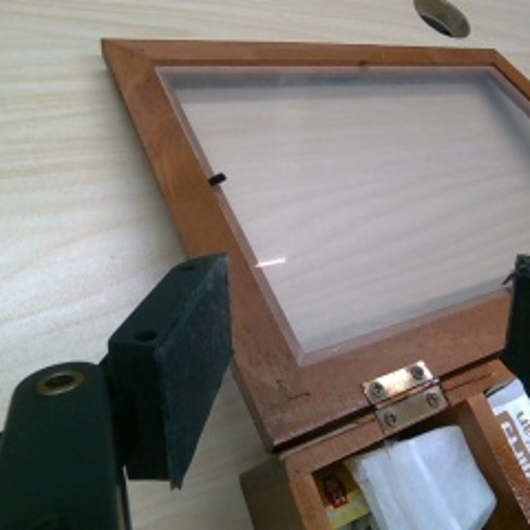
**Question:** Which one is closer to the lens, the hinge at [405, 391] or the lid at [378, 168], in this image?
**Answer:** the hinge

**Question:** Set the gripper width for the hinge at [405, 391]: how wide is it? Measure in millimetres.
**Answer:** 15 millimetres

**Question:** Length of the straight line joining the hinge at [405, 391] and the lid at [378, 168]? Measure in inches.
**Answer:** 5.8 inches

